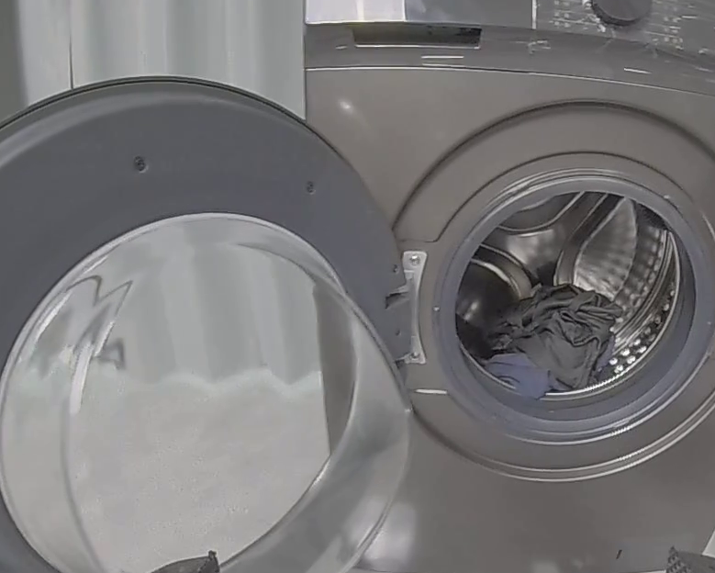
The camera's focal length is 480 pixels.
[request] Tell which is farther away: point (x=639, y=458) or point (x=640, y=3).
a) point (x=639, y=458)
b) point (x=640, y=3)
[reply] a) point (x=639, y=458)
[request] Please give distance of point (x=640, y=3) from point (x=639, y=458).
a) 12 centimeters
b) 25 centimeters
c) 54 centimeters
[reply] c) 54 centimeters
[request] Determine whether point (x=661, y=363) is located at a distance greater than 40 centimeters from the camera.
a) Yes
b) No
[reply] a) Yes
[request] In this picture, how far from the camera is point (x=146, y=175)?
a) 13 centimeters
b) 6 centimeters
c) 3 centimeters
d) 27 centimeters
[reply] d) 27 centimeters
